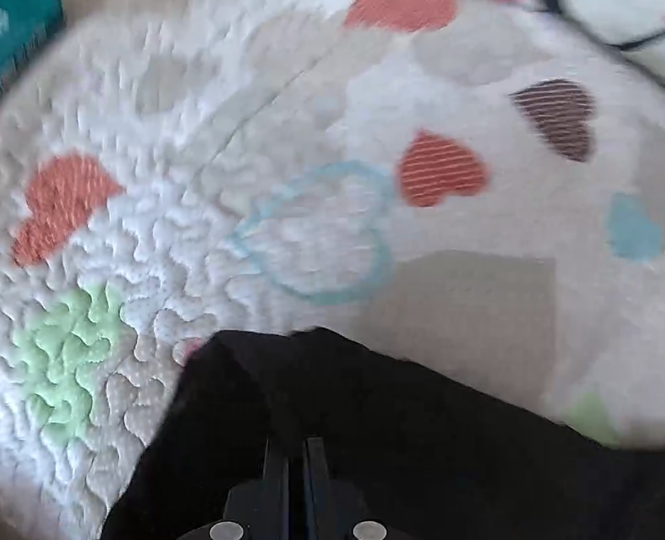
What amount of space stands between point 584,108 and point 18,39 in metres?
0.478

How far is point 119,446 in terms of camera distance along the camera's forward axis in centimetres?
18.9

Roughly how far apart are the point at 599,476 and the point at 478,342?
0.100m

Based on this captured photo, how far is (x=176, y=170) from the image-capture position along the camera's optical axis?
0.259 m

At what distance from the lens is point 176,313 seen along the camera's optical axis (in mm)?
220

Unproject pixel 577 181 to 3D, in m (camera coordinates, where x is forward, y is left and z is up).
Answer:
(0.248, -0.167, 0.066)

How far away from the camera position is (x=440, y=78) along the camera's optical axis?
0.282 metres

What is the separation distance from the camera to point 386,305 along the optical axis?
0.727 feet

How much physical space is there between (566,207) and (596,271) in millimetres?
45

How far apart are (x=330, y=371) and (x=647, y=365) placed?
0.193 meters

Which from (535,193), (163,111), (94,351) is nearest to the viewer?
(94,351)

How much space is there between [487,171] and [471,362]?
123 mm

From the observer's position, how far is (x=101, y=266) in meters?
0.233

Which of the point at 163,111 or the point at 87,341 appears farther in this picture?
the point at 163,111

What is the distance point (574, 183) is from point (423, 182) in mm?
109

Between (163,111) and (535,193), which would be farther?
(163,111)

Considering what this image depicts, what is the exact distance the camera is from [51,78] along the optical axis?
0.257 metres

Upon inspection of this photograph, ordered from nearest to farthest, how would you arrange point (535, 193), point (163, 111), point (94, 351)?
1. point (94, 351)
2. point (535, 193)
3. point (163, 111)

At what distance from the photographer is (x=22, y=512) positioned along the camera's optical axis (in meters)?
0.174

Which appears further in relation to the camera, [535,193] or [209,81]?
[209,81]

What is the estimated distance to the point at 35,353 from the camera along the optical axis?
21.1cm

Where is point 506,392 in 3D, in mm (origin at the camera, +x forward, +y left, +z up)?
(199, -92, -60)

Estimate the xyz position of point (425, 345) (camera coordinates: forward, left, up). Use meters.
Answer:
(0.212, -0.048, -0.038)
